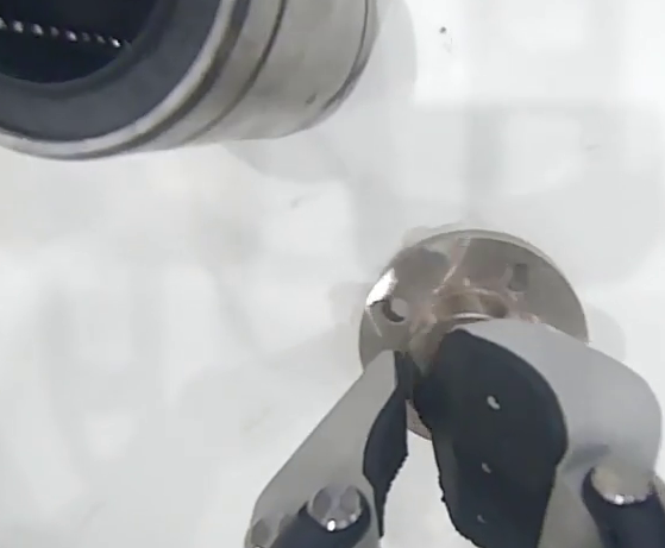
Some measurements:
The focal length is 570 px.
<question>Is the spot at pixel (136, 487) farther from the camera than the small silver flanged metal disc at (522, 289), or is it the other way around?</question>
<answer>spot at pixel (136, 487)</answer>
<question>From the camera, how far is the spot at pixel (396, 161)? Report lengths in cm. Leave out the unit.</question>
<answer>13.5</answer>
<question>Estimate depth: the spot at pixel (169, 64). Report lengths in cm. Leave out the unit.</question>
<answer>7.0</answer>
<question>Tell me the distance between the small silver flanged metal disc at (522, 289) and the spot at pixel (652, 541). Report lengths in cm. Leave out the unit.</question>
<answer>7.0</answer>
